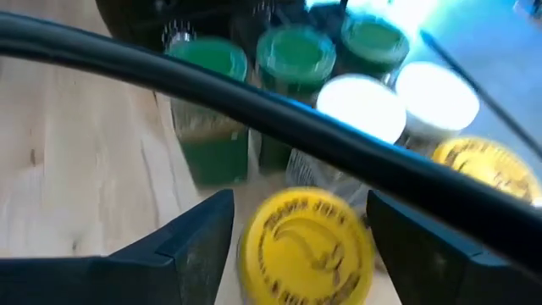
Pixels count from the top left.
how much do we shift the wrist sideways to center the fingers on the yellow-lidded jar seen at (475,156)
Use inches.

I'd say 3.1 inches right.

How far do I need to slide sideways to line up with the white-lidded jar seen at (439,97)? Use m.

About 0.077 metres right, I think.

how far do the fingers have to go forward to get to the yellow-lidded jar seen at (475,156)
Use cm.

1.7 centimetres along the approach axis.

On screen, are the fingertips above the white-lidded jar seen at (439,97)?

No.

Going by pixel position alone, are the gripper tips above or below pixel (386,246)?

In the image, the gripper tips are above pixel (386,246).

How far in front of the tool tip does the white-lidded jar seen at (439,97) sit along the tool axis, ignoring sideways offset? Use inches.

Estimated 2.0 inches.

